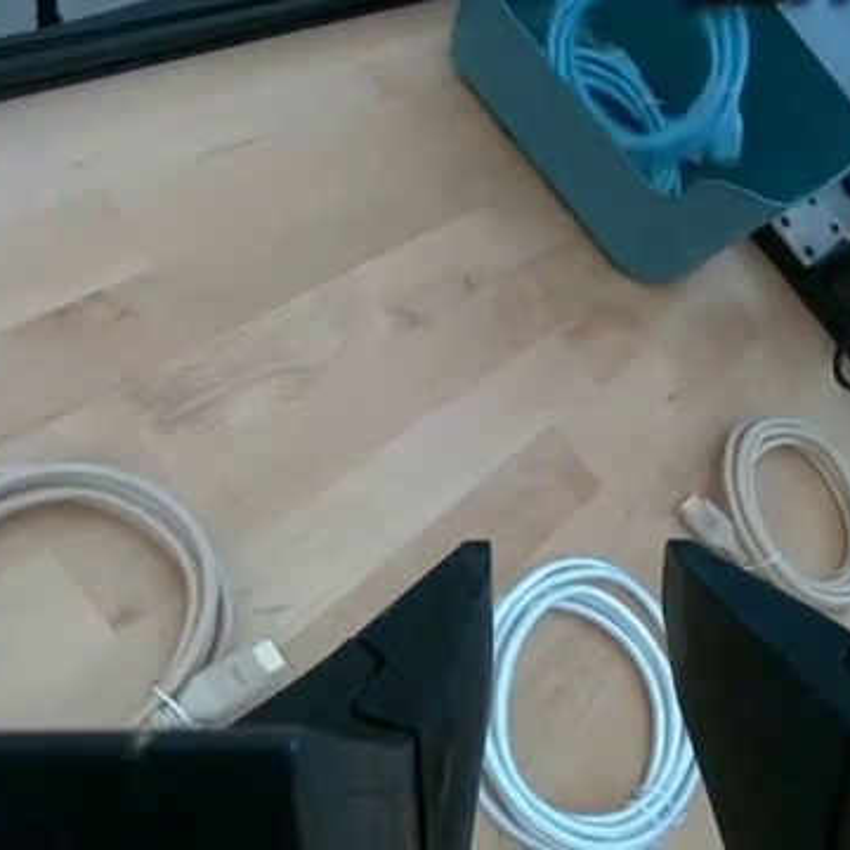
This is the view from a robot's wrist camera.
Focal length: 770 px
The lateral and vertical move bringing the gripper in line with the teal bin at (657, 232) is 3.4 in to the right and 0.4 in up.
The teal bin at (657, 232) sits 19.3 in from the camera.
